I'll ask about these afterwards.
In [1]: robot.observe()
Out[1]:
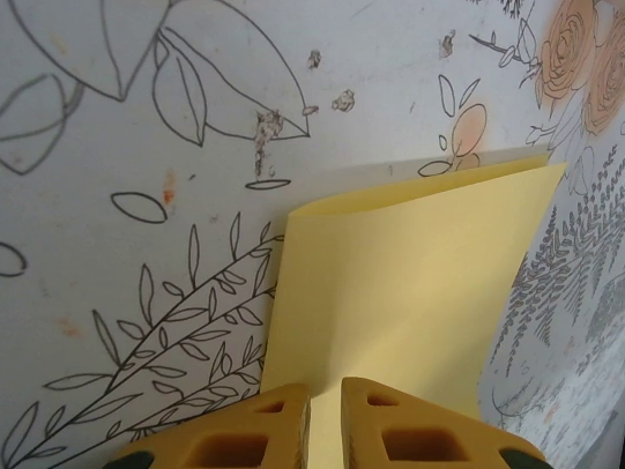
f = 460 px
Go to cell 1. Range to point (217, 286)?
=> roughly 6.8 cm
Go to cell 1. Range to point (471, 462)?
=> roughly 6.1 cm
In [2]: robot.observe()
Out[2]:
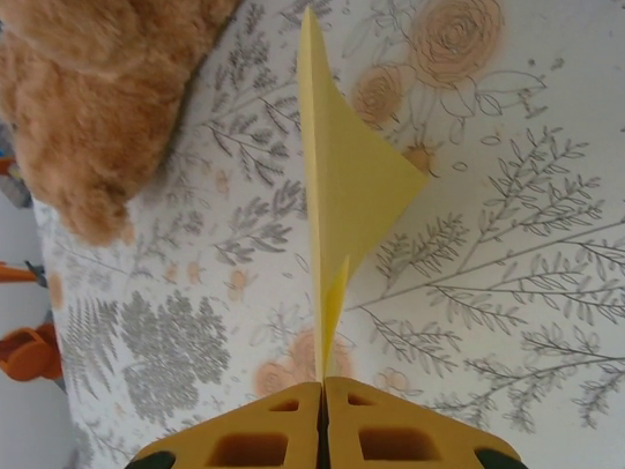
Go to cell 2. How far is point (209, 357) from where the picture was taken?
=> roughly 31.0 cm
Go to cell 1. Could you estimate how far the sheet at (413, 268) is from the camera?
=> roughly 10.2 cm
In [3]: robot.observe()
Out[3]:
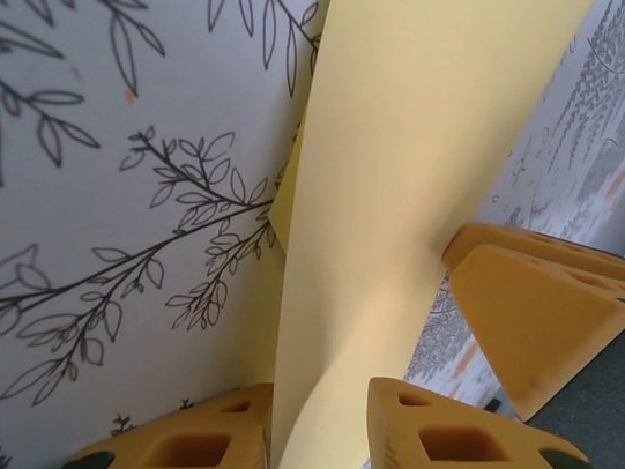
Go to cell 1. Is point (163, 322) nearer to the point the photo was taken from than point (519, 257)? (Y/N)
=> Y
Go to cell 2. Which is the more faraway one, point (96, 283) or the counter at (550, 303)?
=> point (96, 283)
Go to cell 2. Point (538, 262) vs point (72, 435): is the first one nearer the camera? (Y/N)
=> Y
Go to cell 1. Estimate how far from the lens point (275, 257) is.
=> roughly 7.4 cm
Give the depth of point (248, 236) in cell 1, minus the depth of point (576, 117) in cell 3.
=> -12.5 cm
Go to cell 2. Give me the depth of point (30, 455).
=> roughly 49.8 cm
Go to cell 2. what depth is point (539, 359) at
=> roughly 17.2 cm
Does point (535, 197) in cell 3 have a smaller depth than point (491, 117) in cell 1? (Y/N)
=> N
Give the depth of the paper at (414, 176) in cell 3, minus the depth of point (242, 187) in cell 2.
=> -17.4 cm
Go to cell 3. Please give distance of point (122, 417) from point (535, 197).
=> roughly 19.2 cm
